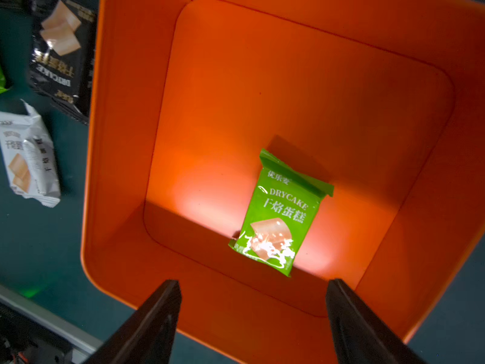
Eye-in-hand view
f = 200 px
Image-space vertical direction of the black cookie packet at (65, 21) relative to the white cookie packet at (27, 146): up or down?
up
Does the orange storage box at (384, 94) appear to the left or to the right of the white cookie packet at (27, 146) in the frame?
right
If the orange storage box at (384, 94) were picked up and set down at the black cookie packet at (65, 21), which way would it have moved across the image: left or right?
left
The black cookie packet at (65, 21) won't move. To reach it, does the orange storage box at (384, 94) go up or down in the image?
up
